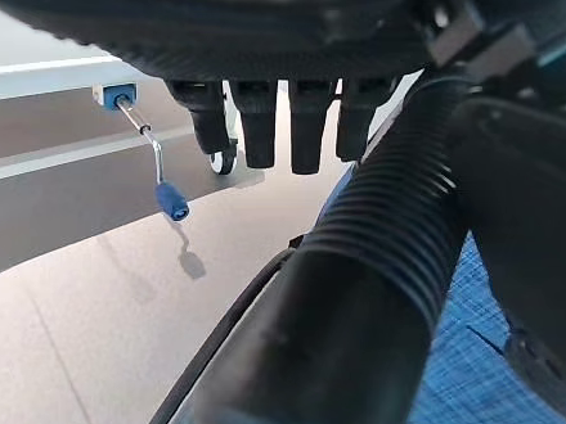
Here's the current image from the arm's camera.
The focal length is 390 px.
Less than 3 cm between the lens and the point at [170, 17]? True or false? false
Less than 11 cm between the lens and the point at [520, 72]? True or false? true
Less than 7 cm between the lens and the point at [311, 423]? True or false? true
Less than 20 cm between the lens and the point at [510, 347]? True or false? true
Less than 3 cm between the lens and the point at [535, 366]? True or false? false
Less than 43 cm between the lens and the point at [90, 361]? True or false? false
